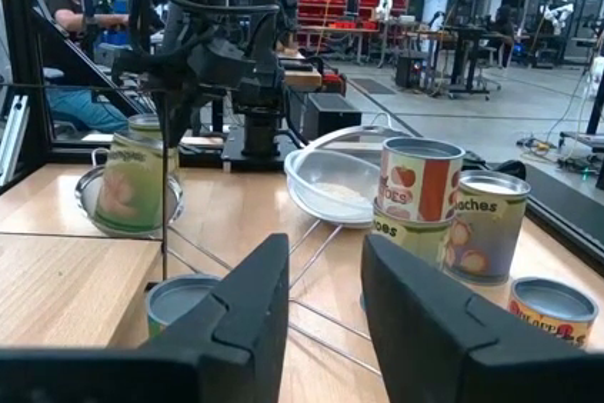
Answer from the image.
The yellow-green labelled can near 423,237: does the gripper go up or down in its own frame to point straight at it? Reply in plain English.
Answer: Move the gripper down.
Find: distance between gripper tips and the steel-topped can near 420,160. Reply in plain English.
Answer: Estimated at 25.7 cm.
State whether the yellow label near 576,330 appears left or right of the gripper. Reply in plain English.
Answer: The yellow label near 576,330? right.
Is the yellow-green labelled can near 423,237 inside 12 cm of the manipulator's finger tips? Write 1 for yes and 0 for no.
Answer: 0
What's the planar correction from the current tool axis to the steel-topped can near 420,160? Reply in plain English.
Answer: Go 9.1 cm right and 5.0 cm down.
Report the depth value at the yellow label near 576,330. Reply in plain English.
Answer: Roughly 36.4 cm.
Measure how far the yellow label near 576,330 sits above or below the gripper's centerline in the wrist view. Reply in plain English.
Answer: 18.2 cm down in the wrist view.
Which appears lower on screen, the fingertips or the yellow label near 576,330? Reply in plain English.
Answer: In the photo, the yellow label near 576,330 appears lower than the fingertips.
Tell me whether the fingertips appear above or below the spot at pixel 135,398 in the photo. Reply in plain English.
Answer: The fingertips appear above the spot at pixel 135,398 in the photo.
